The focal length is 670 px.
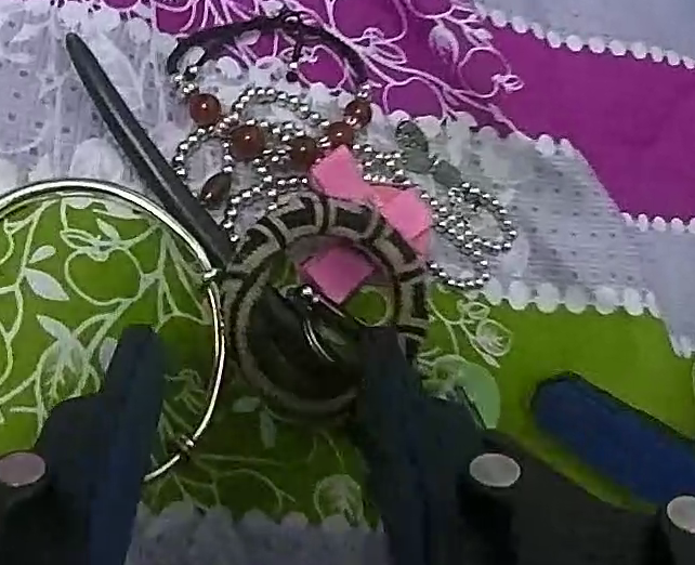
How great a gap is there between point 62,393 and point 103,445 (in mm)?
38

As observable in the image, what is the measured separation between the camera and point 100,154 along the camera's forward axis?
5.34 inches

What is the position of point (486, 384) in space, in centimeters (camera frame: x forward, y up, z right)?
(16.7, -2.7, 3.6)

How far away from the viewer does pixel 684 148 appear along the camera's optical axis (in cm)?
23.5

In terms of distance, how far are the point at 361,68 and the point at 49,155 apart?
94mm

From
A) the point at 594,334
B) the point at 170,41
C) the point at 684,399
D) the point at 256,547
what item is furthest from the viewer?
the point at 684,399

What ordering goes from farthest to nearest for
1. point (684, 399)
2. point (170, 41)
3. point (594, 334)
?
point (684, 399), point (594, 334), point (170, 41)

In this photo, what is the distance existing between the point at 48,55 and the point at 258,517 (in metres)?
0.113

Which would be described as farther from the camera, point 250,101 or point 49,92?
point 250,101

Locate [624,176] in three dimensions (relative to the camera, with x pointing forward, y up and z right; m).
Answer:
(0.228, 0.035, 0.102)

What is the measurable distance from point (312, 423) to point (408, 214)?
0.057m

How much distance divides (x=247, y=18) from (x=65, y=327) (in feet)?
0.324

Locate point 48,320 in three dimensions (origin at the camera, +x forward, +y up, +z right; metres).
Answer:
(0.121, -0.009, -0.058)

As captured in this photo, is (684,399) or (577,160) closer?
(577,160)

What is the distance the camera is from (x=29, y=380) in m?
0.117

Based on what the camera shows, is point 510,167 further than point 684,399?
No

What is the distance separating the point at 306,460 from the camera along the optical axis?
0.472 ft

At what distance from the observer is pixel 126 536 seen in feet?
0.272

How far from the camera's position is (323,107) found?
175 mm

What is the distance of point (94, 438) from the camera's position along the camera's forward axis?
0.087 metres

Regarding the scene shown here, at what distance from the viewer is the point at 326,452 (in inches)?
5.75

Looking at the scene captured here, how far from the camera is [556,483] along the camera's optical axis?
85 mm

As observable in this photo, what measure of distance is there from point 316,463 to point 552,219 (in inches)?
3.86
